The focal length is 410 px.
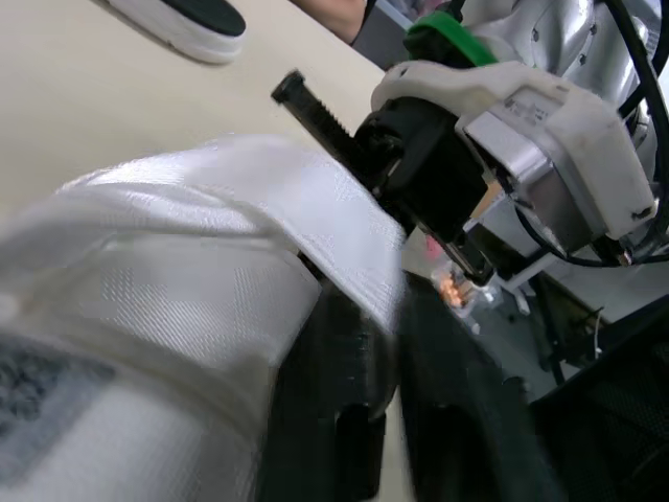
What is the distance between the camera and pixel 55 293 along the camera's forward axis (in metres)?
0.091

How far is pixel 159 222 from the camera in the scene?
0.090m

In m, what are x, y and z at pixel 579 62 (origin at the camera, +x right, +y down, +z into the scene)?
(0.101, -0.079, 0.169)

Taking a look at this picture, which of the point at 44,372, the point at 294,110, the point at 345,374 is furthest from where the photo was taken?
the point at 294,110

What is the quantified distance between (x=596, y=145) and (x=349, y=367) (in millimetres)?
78

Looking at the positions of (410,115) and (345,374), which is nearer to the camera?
(345,374)

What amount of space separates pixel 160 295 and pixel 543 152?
97 mm

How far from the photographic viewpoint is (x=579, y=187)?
0.331ft

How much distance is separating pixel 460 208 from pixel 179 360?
10.8cm

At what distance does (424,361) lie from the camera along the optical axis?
63mm

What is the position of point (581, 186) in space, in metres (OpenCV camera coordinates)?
(0.061, -0.016, 0.101)

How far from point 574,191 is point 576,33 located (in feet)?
0.319

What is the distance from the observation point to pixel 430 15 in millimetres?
155

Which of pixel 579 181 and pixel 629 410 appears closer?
pixel 579 181

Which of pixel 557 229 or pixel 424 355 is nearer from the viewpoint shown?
pixel 424 355

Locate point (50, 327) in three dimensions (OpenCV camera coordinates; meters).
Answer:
(-0.063, 0.017, 0.090)

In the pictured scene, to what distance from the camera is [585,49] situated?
168 mm

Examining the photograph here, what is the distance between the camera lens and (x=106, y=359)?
0.090 m

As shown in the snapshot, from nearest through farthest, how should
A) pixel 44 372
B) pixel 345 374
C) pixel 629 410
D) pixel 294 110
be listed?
pixel 345 374
pixel 44 372
pixel 294 110
pixel 629 410

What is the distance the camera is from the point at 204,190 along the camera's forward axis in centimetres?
8.7

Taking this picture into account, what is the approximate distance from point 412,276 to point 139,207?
5.9cm

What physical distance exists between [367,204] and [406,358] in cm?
4.1

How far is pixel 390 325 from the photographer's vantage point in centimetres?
6.9
